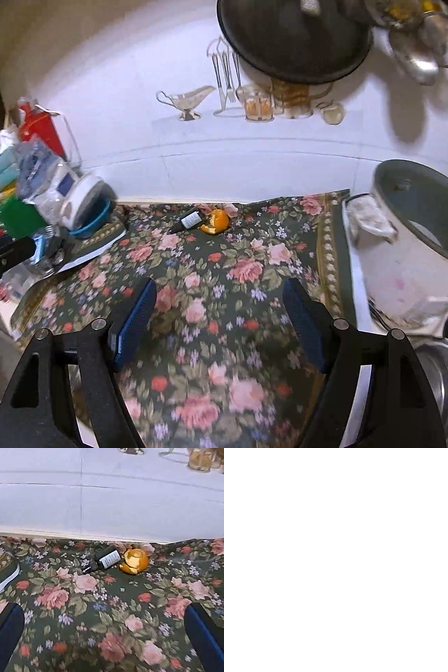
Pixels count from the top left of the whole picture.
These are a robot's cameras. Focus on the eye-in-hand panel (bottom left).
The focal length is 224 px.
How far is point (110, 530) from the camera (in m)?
0.535
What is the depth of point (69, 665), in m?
0.335
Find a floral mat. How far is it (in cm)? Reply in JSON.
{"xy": [103, 638], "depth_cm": 38.1}
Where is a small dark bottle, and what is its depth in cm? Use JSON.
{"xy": [103, 560], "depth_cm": 49.3}
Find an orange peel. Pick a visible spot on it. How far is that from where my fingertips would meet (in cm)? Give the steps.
Where the fingertips would meet: at (103, 604), depth ≈ 13.1 cm
Orange peel: at (133, 560), depth ≈ 50.4 cm
Ahead = object depth − fingertip depth = 50.4 − 13.1 = 37.3 cm
Right of the fingertips ≈ 6.7 cm
Down from the fingertips ≈ -0.3 cm
Total distance = √(ahead² + right² + down²) = √(37.3² + 6.7² + (-0.3)²) = 37.9 cm
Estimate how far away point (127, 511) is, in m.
0.500
